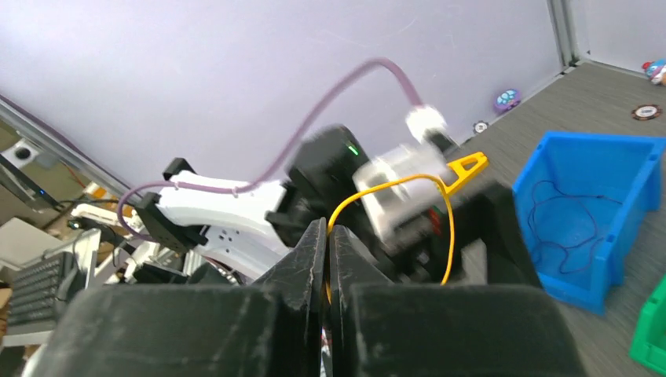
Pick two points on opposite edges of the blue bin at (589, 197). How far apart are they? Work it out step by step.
Actual size ≈ 25.4 cm
Opposite edges: (574, 304), (592, 134)
Size in pixels = sqrt((592 - 574)^2 + (304 - 134)^2) = 171 px
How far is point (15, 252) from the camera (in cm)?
263.9
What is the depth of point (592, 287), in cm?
41.6
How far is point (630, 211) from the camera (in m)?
0.420
